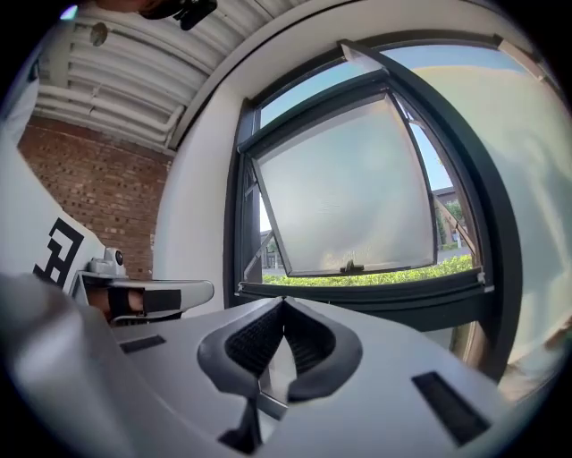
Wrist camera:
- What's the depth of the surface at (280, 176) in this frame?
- 0.745 m, roughly.
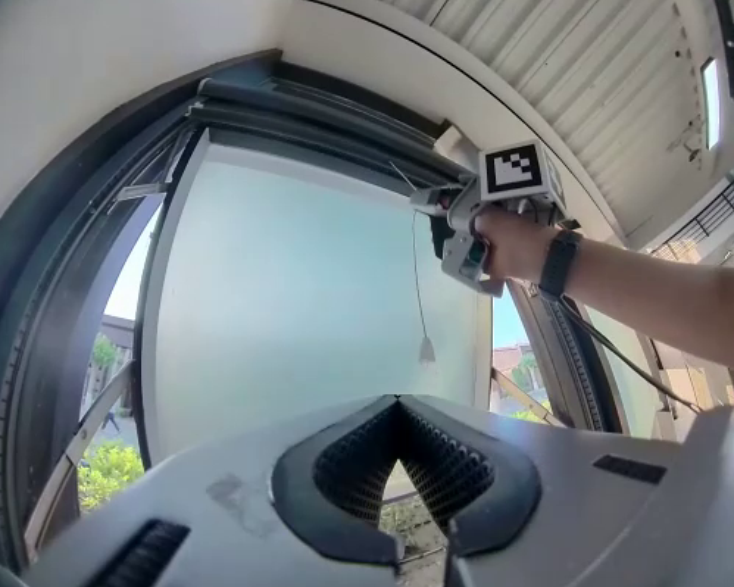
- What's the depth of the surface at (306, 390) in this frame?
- 0.413 m, roughly.
